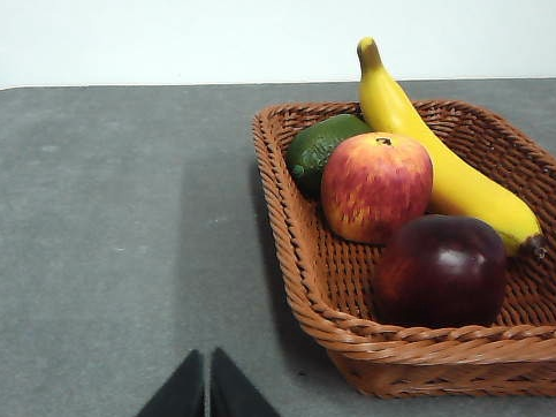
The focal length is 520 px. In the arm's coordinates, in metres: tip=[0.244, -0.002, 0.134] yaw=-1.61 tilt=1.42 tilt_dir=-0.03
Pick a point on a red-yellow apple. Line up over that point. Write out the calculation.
Red-yellow apple: pixel (376, 177)
Spot straight below the gripper: below the picture
Offset right in the picture ≈ 0.100 m
Offset up in the picture ≈ 0.204 m
Picture right, in the arm's axes = (cos(yaw), sin(yaw)) = (cos(-1.61), sin(-1.61)) = (-0.039, -0.999)
Picture up, in the arm's axes = (-sin(yaw), cos(yaw)) = (0.999, -0.039)
Move = offset right × picture right + offset up × picture up = 0.100 × (-0.039, -0.999) + 0.204 × (0.999, -0.039) = (0.200, -0.108) m
Goal = tip + move = (0.244, -0.002) + (0.200, -0.108) = (0.444, -0.110) m
Length of the move = √(0.200² + (-0.108)²) = 0.227 m
Lined up already (within 0.02 m)? 0.227 ≥ 0.02, so no
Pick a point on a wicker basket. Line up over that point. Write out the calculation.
Wicker basket: pixel (517, 356)
Spot straight below the gripper: below the picture
Offset right in the picture ≈ 0.118 m
Offset up in the picture ≈ 0.064 m
Picture right, in the arm's axes = (cos(yaw), sin(yaw)) = (cos(-1.61), sin(-1.61)) = (-0.039, -0.999)
Picture up, in the arm's axes = (-sin(yaw), cos(yaw)) = (0.999, -0.039)
Move = offset right × picture right + offset up × picture up = 0.118 × (-0.039, -0.999) + 0.064 × (0.999, -0.039) = (0.059, -0.120) m
Goal = tip + move = (0.244, -0.002) + (0.059, -0.120) = (0.303, -0.122) m
Length of the move = √(0.059² + (-0.120)²) = 0.134 m
Lined up already (within 0.02 m)? 0.134 ≥ 0.02, so no
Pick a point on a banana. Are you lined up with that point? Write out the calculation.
Banana: pixel (464, 191)
Spot straight below the gripper: below the picture
Offset right in the picture ≈ 0.163 m
Offset up in the picture ≈ 0.221 m
Picture right, in the arm's axes = (cos(yaw), sin(yaw)) = (cos(-1.61), sin(-1.61)) = (-0.039, -0.999)
Picture up, in the arm's axes = (-sin(yaw), cos(yaw)) = (0.999, -0.039)
Move = offset right × picture right + offset up × picture up = 0.163 × (-0.039, -0.999) + 0.221 × (0.999, -0.039) = (0.214, -0.171) m
Goal = tip + move = (0.244, -0.002) + (0.214, -0.171) = (0.458, -0.173) m
Length of the move = √(0.214² + (-0.171)²) = 0.274 m
Lined up (within 0.02 m)? 0.274 ≥ 0.02, so no
